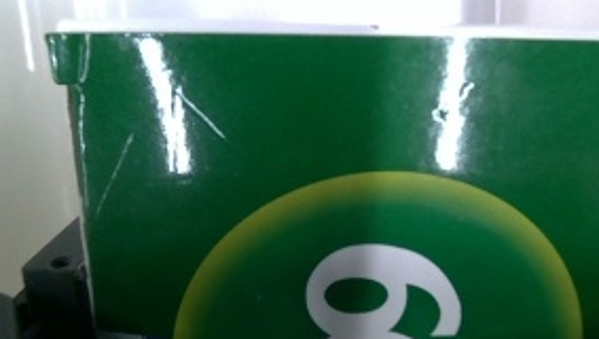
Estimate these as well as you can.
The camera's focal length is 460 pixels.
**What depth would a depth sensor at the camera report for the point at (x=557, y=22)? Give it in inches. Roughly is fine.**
7

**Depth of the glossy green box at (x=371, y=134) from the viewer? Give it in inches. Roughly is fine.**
2

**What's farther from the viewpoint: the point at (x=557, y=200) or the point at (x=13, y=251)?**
point at (x=13, y=251)

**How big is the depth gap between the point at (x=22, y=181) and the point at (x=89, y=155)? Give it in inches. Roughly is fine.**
4

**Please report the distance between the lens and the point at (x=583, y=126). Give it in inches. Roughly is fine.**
2

